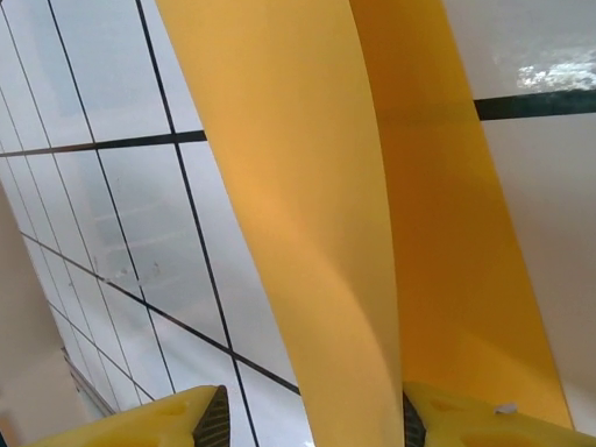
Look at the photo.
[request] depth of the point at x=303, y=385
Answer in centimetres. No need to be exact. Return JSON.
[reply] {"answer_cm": 17}
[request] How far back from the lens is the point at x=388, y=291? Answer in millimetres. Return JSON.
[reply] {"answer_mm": 115}
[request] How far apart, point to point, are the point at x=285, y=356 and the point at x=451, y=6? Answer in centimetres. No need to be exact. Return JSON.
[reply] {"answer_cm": 13}
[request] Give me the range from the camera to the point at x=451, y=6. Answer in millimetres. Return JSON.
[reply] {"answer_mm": 85}
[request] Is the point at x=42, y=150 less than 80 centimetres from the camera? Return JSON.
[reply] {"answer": true}
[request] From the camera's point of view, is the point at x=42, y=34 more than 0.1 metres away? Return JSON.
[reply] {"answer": true}
